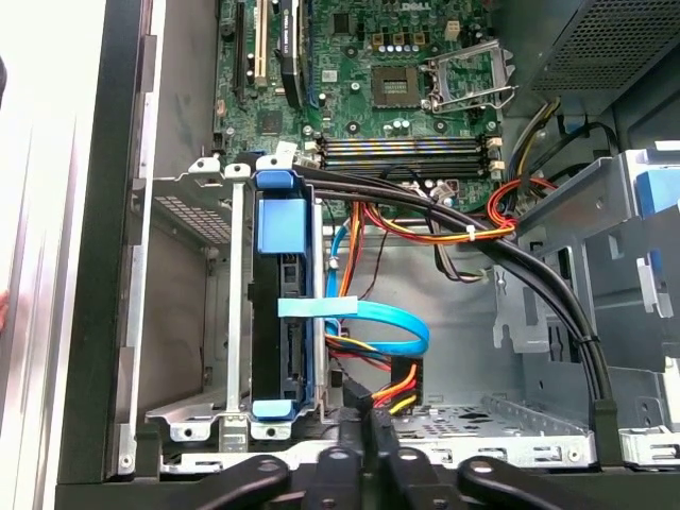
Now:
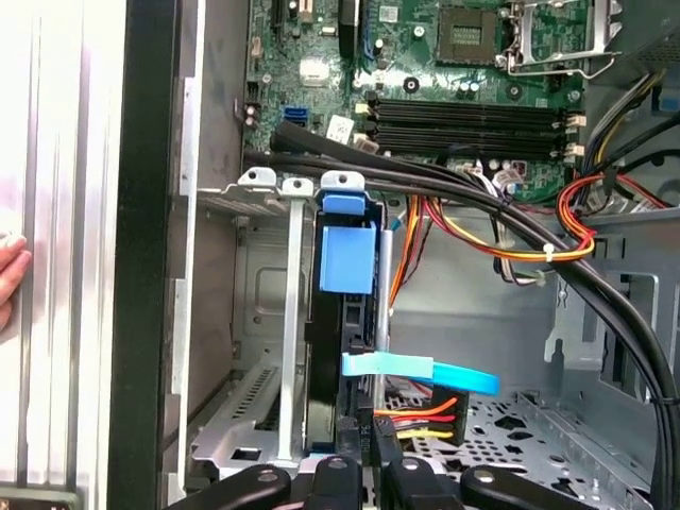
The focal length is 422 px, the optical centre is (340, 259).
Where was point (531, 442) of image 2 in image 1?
[491, 423]
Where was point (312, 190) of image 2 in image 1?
[250, 173]
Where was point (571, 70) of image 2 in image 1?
[483, 104]
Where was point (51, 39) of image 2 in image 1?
[50, 117]
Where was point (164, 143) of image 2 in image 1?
[126, 136]
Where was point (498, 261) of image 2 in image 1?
[439, 259]
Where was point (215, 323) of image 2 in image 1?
[182, 336]
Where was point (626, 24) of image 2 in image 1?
[518, 66]
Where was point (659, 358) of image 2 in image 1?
[574, 304]
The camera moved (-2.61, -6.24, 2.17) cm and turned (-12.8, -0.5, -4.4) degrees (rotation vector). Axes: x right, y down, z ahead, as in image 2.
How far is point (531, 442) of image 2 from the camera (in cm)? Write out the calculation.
Match in image 1: (491, 423)
Lens distortion: small
Without the rotation = (491, 423) rotated by (12.8, 0.5, 4.4) degrees = (477, 332)
Parallax in y = 332 - 442 = -110 px
Pixels from centre = 332 - 259 = 73 px
Depth = (focal length * move down - pixels from centre * move ahead) / parallax = (422 * (-6.24) - 73 * 2.17) / (-110) = (-2633.28 - 158.41) / (-110) = -2791.69 / (-110) = 25.4 cm
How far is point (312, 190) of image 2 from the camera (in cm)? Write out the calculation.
Match in image 1: (250, 173)
Lens distortion: small
Without the rotation = (250, 173) rotated by (12.8, 0.5, 4.4) degrees = (258, 61)
Parallax in y = 61 - 190 = -129 px
Pixels from centre = 61 - 259 = -198 px
Depth = (focal length * move down - pixels from centre * move ahead) / parallax = (422 * (-6.24) - (-198) * 2.17) / (-129) = (-2633.28 - (-429.66)) / (-129) = -2203.62 / (-129) = 17.1 cm
